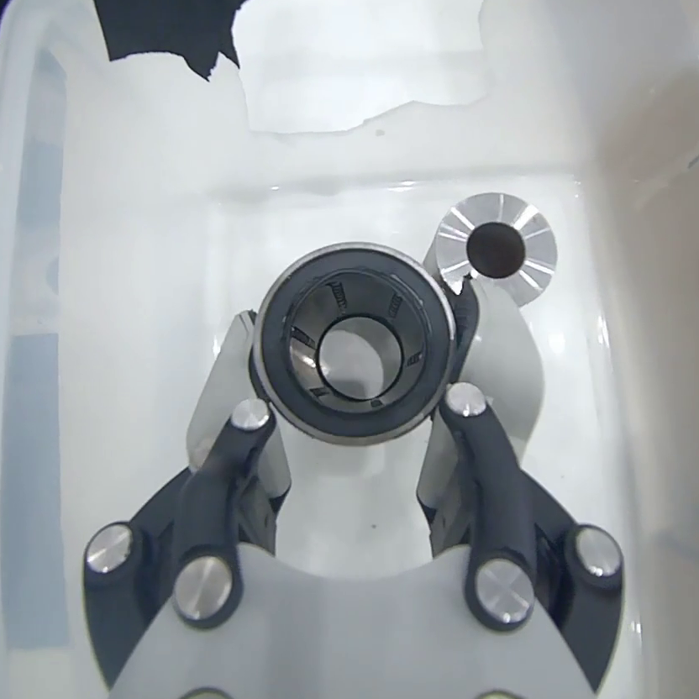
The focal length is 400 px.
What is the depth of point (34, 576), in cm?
8.2
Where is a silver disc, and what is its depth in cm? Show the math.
Pixel: (495, 249)
Edge pixels: (435, 234), (556, 258)
Size in the image = √((556 - 435)² + (258 - 234)²) = 123 px
Physical size ≈ 3.8 cm
Depth = focal length · physical size / size in the image = 400 · 3.8 / 123 = 12.4 cm
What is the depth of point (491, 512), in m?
0.067
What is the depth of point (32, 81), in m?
0.092
